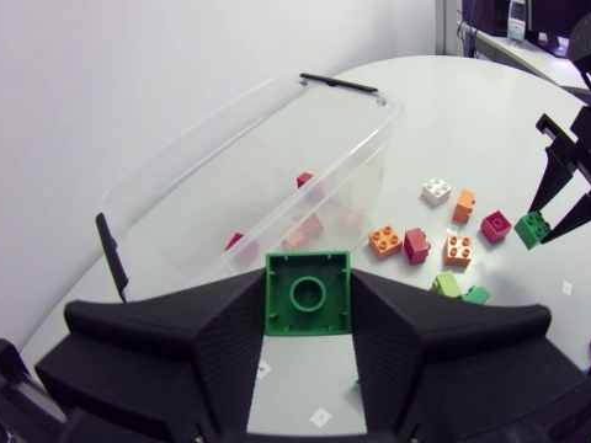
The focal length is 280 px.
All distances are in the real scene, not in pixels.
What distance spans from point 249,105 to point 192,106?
23.5 centimetres

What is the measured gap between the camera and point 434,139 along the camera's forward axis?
1.466ft

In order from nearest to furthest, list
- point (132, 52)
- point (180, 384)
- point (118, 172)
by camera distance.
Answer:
point (180, 384) → point (132, 52) → point (118, 172)

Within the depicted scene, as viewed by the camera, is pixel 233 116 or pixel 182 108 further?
pixel 182 108

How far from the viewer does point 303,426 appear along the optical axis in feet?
0.753

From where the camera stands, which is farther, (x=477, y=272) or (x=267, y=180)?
(x=267, y=180)

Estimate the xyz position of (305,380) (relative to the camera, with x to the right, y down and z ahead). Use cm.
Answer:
(0.9, 16.9, 26.2)

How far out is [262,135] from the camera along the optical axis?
346 millimetres

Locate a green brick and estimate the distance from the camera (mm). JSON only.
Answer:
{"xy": [308, 293], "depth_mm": 103}

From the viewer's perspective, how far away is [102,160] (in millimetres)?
397

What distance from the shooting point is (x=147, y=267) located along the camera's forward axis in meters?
0.251

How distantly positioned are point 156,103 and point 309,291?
476mm

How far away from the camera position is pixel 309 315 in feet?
0.327

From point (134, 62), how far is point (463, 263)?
1.890ft

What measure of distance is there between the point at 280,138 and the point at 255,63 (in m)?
0.292

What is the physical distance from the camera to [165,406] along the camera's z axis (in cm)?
3.8

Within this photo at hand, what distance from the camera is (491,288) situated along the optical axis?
26.6 cm

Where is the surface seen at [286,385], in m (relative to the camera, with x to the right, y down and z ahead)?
(-0.011, 0.176, 0.262)
